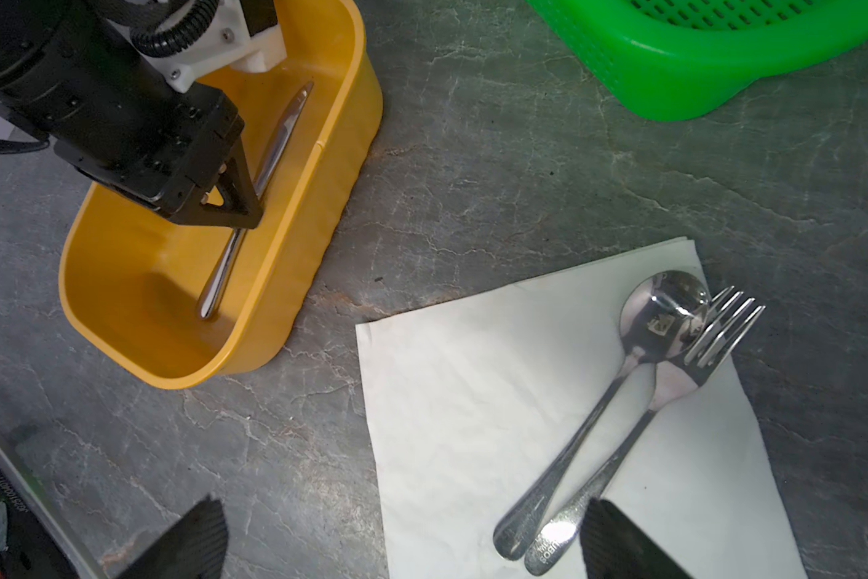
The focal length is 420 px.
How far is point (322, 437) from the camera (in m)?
0.266
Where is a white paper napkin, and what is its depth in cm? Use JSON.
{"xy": [488, 373], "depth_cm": 23.8}
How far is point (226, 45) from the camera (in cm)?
24.4
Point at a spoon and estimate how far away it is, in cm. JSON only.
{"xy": [664, 309], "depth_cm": 21.1}
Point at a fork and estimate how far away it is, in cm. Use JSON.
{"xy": [680, 373], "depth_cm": 20.9}
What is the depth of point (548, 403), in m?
0.225
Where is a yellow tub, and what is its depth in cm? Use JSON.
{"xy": [135, 266], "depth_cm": 32.1}
